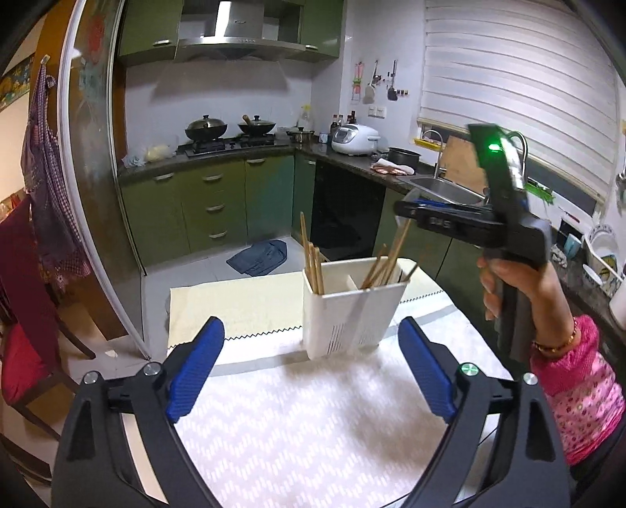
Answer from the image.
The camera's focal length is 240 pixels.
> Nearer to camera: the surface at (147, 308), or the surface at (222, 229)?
surface at (147, 308)
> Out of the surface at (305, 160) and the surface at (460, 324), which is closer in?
surface at (460, 324)
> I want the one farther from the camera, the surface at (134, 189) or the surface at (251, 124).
surface at (251, 124)
